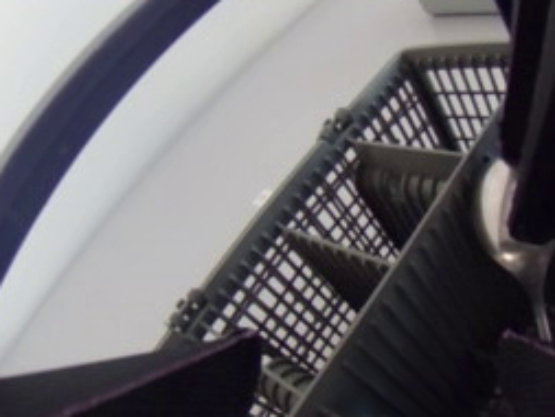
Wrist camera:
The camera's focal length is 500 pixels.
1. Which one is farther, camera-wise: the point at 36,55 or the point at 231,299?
point at 36,55
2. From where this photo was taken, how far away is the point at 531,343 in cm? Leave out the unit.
8.4
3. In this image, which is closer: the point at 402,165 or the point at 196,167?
point at 402,165
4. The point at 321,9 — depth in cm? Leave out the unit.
70.3
